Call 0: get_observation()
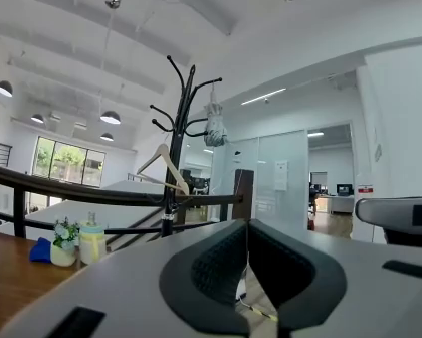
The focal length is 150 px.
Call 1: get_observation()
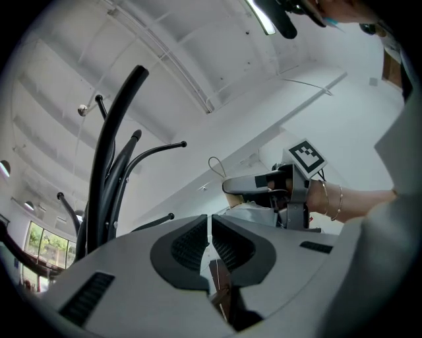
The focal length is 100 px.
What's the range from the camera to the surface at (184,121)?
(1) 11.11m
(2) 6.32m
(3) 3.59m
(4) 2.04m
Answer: (4)
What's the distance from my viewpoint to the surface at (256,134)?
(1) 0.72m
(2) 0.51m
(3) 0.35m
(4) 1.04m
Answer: (4)
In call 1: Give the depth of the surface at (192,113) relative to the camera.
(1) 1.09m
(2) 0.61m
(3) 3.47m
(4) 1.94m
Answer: (4)
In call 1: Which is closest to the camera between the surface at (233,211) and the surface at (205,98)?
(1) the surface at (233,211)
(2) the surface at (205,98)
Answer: (1)
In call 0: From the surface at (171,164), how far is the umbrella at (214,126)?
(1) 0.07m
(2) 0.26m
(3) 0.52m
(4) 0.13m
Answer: (2)
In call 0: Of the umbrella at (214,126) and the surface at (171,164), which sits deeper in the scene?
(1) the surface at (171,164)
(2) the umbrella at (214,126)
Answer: (2)
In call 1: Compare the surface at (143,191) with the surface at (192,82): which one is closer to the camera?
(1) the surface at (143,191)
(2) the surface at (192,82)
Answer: (2)
